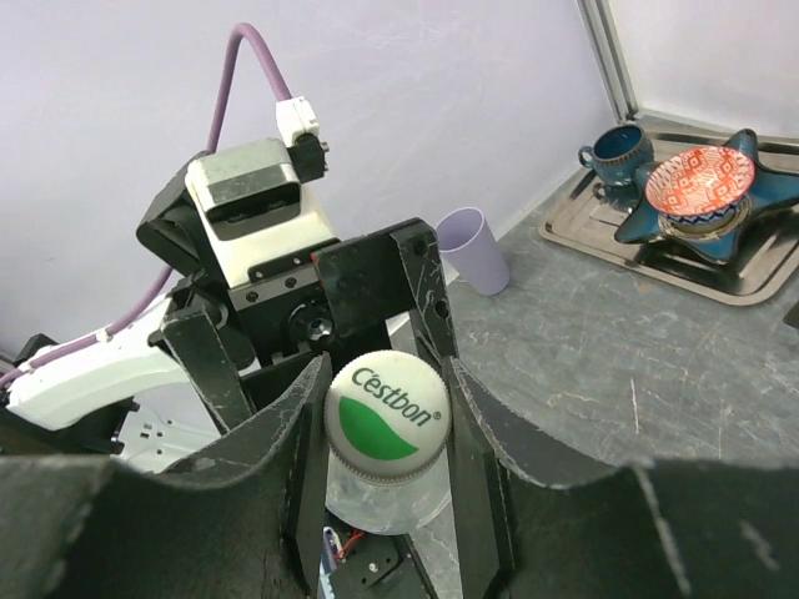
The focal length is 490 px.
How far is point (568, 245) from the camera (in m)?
0.74
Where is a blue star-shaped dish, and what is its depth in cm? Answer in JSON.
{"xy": [772, 192], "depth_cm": 57.3}
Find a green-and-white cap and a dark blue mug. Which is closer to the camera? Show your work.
Green-and-white cap: at (387, 408), depth ≈ 11.9 cm
Dark blue mug: at (622, 149), depth ≈ 75.2 cm
Comparison: 11.9 < 75.2
Closer: green-and-white cap
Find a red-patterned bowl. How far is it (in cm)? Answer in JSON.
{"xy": [700, 184], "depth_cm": 64.1}
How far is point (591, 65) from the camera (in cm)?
82.8
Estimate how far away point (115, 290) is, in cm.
70.6
